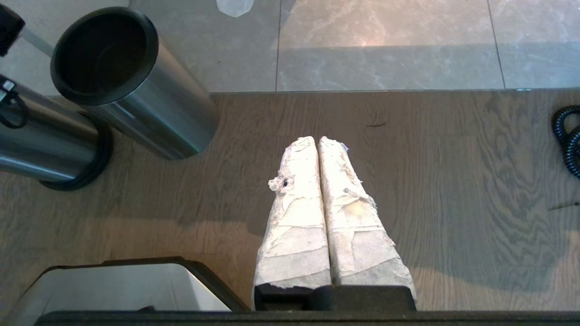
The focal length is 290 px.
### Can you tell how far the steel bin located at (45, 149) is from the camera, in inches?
25.5 inches

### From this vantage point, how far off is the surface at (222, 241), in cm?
73.6 centimeters

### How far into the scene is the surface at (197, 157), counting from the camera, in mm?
802 millimeters

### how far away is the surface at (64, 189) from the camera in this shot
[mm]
788 millimeters

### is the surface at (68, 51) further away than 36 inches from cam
no

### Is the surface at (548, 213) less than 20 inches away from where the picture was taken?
no

